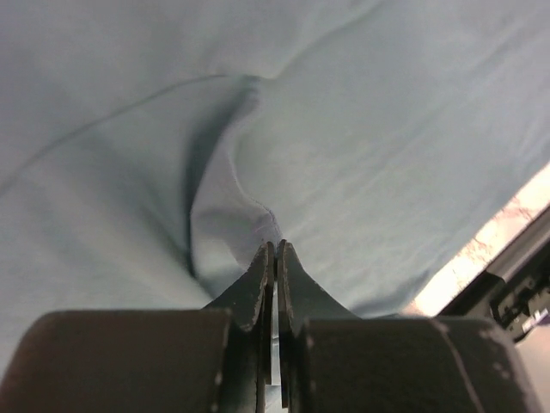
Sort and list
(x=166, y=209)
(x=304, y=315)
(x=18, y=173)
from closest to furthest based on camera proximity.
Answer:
(x=304, y=315)
(x=18, y=173)
(x=166, y=209)

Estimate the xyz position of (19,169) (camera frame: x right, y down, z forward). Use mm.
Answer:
(-115, -17, 146)

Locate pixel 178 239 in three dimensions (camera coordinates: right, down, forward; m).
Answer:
(-0.057, 0.018, 0.187)

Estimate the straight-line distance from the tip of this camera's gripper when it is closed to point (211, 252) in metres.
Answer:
0.058

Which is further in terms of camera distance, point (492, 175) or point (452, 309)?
point (452, 309)

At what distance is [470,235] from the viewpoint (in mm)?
303

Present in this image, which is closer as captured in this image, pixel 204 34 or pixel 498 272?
pixel 204 34

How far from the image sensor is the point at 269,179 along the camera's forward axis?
0.655ft

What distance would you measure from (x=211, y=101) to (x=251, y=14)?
4.7 cm

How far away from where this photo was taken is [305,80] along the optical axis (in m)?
0.190

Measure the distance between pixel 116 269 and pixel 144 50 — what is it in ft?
0.364

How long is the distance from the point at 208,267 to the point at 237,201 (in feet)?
0.150

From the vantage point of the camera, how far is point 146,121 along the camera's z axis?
16.1 centimetres

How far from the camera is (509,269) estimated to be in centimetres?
35.3

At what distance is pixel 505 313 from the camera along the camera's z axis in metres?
0.360

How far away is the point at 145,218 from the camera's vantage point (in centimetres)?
17.6

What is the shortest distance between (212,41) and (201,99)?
0.028 metres

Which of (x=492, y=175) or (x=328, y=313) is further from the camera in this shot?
(x=492, y=175)

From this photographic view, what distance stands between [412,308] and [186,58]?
0.892 feet

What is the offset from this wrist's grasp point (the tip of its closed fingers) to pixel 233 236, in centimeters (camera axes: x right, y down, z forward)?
(-2.4, -0.3, 3.5)

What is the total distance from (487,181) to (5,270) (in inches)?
13.38

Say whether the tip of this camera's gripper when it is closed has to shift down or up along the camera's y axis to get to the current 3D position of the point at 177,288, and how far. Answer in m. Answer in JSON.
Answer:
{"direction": "down", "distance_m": 0.029}

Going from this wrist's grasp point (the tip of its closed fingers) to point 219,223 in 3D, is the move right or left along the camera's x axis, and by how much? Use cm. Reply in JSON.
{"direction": "left", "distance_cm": 3.1}

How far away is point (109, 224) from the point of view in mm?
170

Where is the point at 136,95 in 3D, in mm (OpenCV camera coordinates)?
(-67, -52, 156)

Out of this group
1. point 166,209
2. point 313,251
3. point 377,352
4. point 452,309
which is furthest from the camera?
point 452,309

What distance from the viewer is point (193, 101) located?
16.8 centimetres
